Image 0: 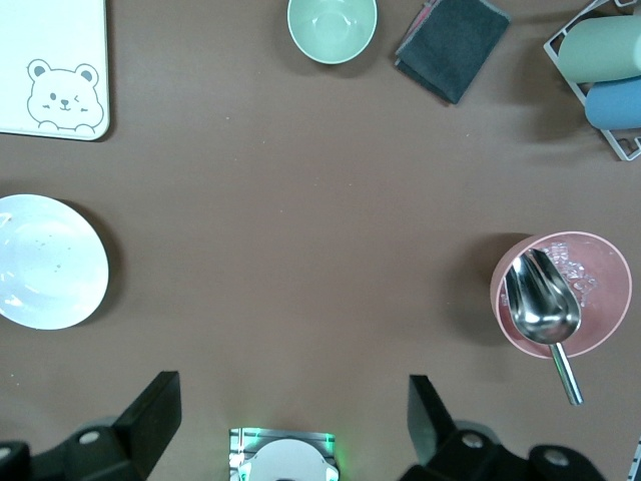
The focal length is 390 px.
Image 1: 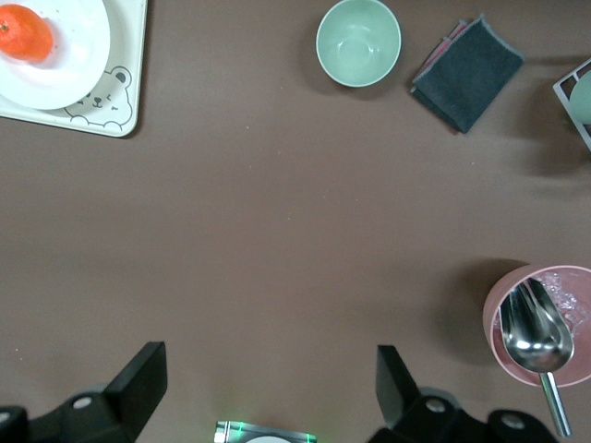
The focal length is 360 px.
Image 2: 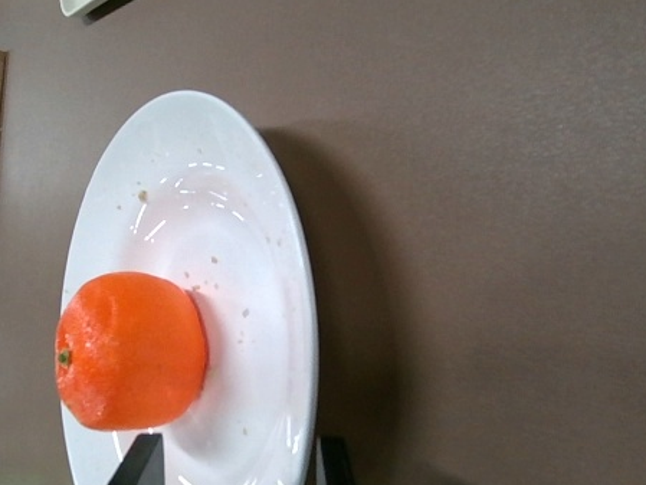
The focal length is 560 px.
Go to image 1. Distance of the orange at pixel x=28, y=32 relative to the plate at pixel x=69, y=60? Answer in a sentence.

My estimate is 2.4 in.

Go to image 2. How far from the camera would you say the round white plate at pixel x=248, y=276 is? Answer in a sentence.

I'd estimate 9.3 in.

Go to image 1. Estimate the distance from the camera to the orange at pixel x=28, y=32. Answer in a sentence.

It's about 20.2 in away.

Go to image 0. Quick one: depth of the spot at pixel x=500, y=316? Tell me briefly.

23.1 in, roughly.

